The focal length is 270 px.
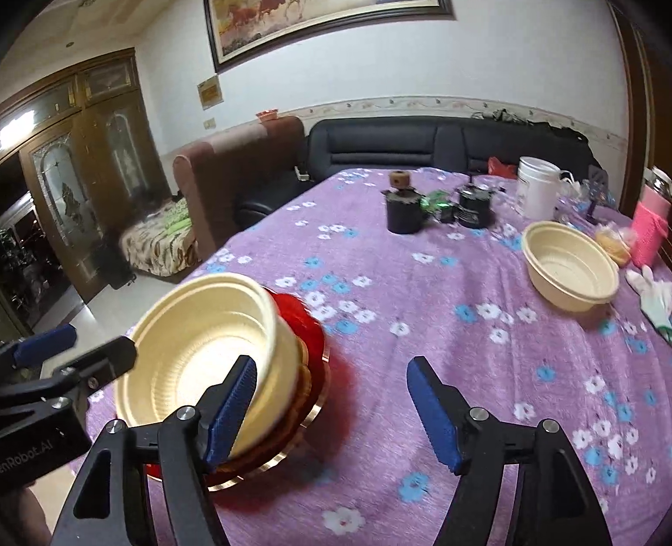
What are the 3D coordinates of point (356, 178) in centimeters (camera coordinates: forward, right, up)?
(65.4, 5.4, 24.3)

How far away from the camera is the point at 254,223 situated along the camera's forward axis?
54.26 inches

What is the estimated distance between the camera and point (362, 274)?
0.333 metres

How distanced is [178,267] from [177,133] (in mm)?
1822

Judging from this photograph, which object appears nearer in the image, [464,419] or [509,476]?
[464,419]

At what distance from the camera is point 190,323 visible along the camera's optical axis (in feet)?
0.676

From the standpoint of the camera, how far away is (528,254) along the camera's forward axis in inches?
9.44

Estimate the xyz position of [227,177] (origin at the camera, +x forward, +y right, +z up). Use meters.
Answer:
(1.292, -0.575, 0.520)

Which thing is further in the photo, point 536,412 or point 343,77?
point 343,77

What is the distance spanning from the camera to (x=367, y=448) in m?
0.163

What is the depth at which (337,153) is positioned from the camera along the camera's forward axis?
60.18 inches

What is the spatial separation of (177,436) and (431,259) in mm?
329

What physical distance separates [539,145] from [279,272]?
149.5 centimetres

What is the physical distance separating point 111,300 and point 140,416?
2.671 meters

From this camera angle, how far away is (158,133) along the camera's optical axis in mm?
2392

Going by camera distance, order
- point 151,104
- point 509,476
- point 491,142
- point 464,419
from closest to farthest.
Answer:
point 464,419, point 509,476, point 491,142, point 151,104

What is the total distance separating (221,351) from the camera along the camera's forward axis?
0.196 m

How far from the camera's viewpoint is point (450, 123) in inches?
47.99

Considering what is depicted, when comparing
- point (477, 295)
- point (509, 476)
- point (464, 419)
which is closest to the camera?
point (464, 419)

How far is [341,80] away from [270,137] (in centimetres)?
63.2

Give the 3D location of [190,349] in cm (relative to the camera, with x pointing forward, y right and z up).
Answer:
(20.2, -12.7, -6.6)

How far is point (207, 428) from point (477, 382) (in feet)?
0.684

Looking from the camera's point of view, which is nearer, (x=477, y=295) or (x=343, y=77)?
(x=477, y=295)
